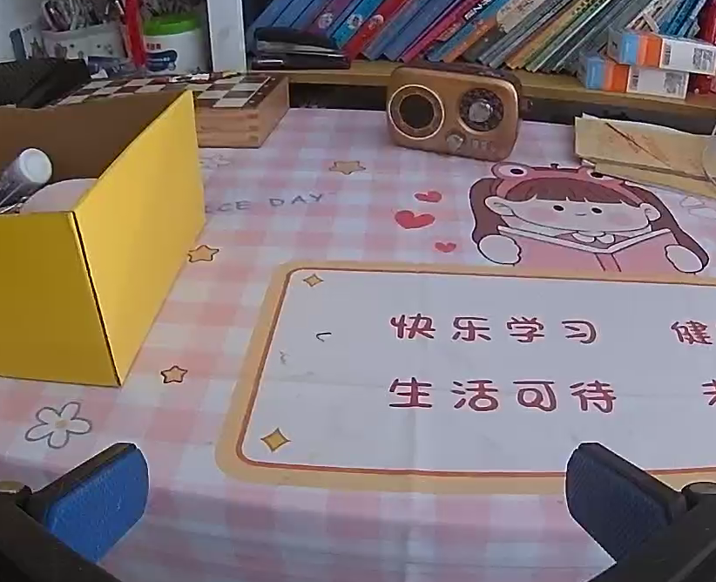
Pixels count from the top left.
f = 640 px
Q: How much is the distance from point (613, 446) to point (668, 41)? Answer in cm. Just the number.
A: 61.1
Q: What's the depth of point (613, 446) in this frame? Answer in cm. Just the number.
A: 33.2
Q: which is deeper point (690, 471) or point (668, 41)
A: point (668, 41)
